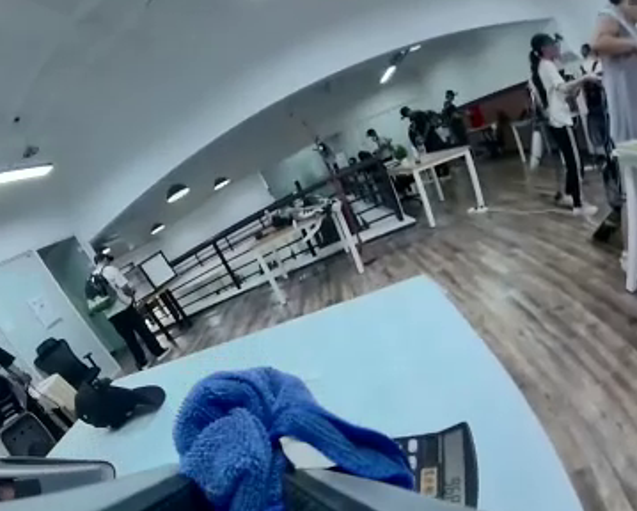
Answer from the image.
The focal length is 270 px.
### How far away does point (451, 307) sit from the point where this was shot? [millimeters] A rough figure will do. Number only.
507

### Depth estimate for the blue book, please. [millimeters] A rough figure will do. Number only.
no blue book in this image

### Given point (59, 355) and point (302, 346), return the one farther from the camera.
point (59, 355)

### What distance is the calculator from the camera at? [millimeters] A rough figure will do. Number only.
208

